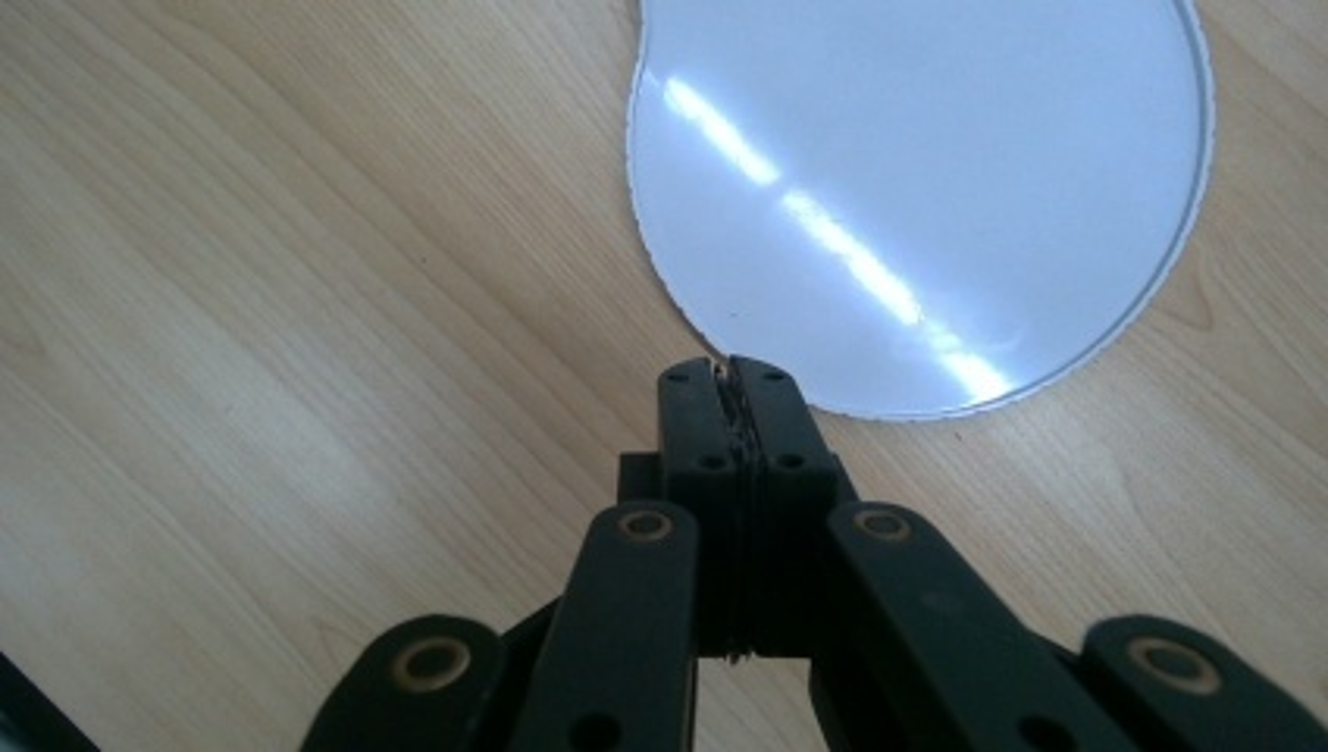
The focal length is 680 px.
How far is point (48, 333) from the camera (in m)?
0.243
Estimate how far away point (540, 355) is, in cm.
22.8
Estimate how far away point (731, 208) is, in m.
0.210
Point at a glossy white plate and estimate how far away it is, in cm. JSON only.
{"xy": [919, 164], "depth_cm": 20.6}
